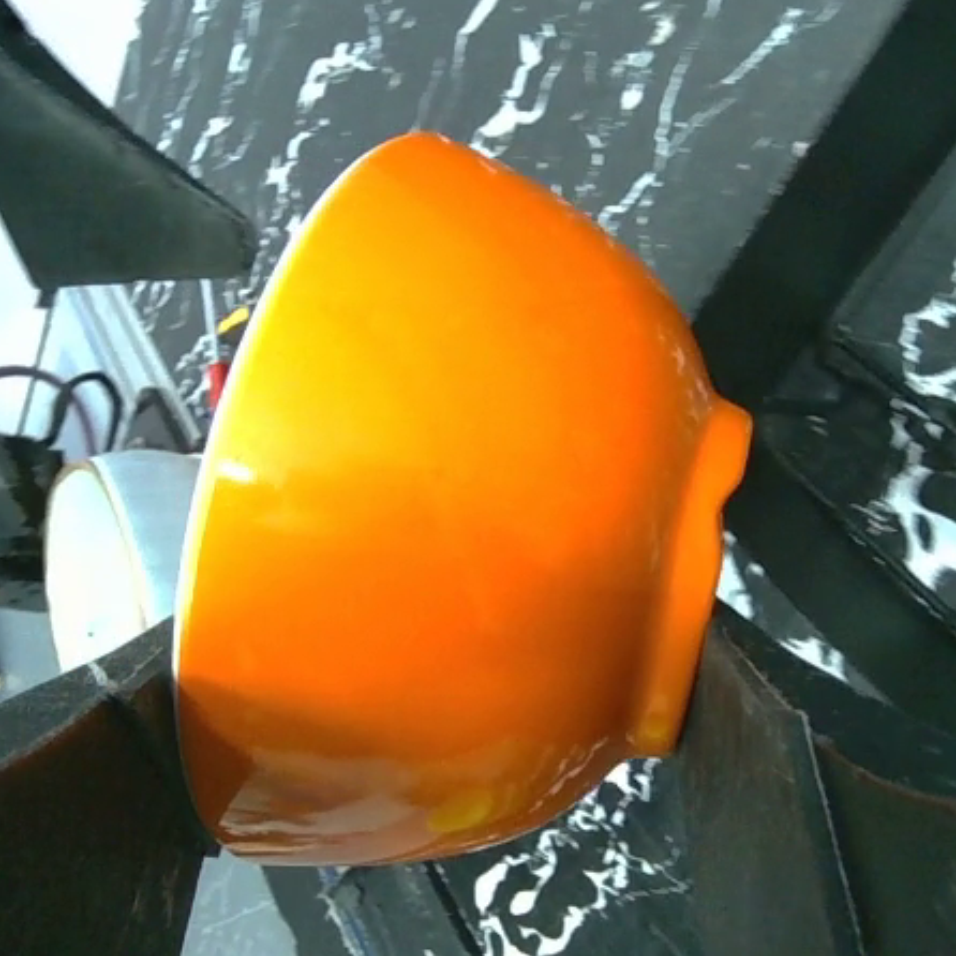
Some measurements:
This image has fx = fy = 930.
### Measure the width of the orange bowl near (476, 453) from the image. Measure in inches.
approx. 2.5 in

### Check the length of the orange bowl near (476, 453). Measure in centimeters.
approx. 9.1 cm

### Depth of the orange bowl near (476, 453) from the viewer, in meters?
approx. 0.103 m

